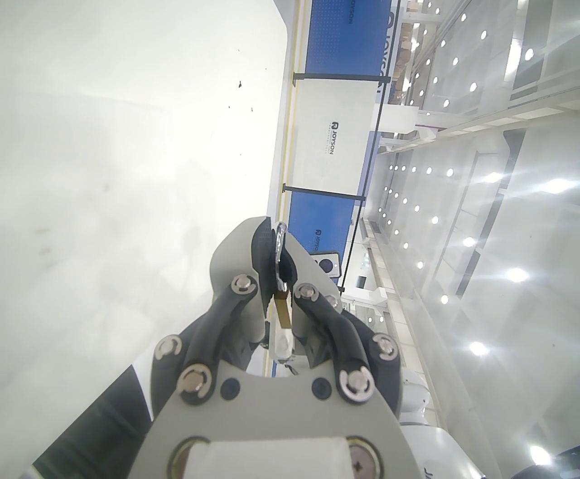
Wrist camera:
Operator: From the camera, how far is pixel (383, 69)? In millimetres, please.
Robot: 2318 millimetres
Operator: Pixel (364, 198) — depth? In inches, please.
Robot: 113.8 inches
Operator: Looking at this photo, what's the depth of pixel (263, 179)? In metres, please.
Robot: 0.633 metres
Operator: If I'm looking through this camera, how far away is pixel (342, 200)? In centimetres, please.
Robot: 301.4 centimetres
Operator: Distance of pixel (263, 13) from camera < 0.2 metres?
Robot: No
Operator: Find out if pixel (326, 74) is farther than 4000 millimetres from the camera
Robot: No
